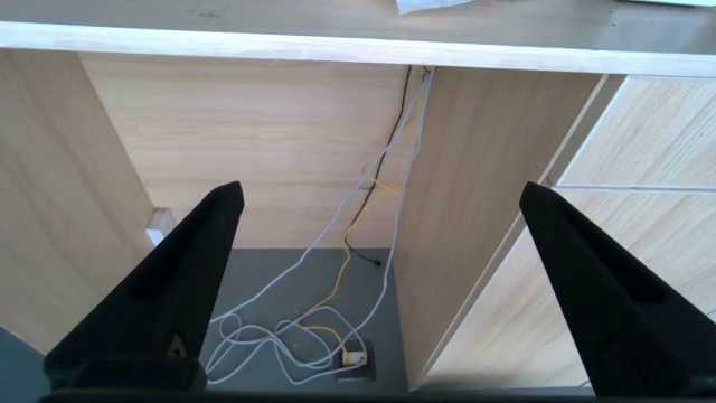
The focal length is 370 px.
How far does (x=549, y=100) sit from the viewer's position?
40.2 cm

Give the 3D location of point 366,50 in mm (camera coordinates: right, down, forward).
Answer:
(5, -108, 255)

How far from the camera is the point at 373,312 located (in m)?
1.14

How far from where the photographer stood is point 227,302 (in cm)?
114.2

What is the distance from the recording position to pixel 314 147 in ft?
3.13

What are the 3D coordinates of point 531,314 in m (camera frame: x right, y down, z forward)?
(0.286, 0.175, 0.619)

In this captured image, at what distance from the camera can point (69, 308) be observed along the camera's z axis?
2.462ft

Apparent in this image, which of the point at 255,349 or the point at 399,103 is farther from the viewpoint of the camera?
the point at 255,349

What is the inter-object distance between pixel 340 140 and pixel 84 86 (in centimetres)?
56.2

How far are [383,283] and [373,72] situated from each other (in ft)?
2.17

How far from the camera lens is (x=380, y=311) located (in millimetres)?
1143

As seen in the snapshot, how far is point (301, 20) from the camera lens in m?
0.27

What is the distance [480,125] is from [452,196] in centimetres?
15.7

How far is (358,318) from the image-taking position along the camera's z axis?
1.13 metres

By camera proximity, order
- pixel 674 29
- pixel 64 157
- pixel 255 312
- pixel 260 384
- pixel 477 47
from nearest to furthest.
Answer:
1. pixel 477 47
2. pixel 674 29
3. pixel 64 157
4. pixel 260 384
5. pixel 255 312

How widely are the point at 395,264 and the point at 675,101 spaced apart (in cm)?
94.1

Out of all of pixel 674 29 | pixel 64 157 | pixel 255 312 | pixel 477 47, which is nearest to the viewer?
pixel 477 47

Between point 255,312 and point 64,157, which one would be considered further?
point 255,312

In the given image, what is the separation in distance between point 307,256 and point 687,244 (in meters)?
0.97

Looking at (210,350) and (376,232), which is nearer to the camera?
(210,350)

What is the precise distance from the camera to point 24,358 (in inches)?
26.02

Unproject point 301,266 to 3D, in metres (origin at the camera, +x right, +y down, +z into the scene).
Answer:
(-0.187, 0.191, 1.220)
